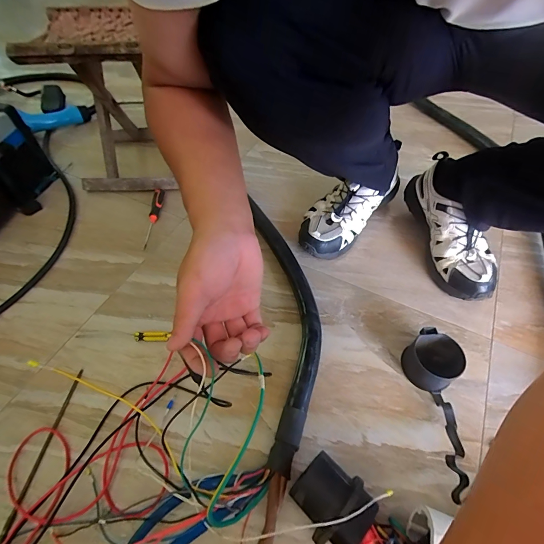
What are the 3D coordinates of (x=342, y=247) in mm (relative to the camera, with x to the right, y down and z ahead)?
(130, -45, 594)

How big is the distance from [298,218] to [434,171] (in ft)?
0.883

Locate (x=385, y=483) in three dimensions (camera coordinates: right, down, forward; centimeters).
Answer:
(14.2, 26.5, 39.9)

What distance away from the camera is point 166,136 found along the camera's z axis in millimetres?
351

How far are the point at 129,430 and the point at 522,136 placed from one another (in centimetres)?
118.3

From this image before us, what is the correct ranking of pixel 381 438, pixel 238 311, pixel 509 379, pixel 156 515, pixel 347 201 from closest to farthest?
pixel 238 311 < pixel 156 515 < pixel 381 438 < pixel 509 379 < pixel 347 201

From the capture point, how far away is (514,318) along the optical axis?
0.537 meters

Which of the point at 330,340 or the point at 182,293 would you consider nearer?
the point at 182,293

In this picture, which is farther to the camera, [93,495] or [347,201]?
[347,201]

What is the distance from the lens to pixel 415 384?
0.472 meters

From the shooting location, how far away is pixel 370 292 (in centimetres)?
56.7

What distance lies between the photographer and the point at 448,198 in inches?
20.99

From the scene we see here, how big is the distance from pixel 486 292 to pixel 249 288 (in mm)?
424

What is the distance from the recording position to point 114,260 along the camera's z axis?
2.002ft

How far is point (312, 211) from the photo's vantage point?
62.6cm

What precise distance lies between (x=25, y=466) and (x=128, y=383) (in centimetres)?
14.8

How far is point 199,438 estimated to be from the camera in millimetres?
417

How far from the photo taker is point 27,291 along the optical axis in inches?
22.31

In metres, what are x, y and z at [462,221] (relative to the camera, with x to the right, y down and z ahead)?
(0.319, -0.085, 0.534)

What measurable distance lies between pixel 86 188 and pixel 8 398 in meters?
0.459

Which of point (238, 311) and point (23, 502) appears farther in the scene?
point (23, 502)

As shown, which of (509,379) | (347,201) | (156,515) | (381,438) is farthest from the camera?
(347,201)

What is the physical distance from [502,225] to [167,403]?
0.551 metres
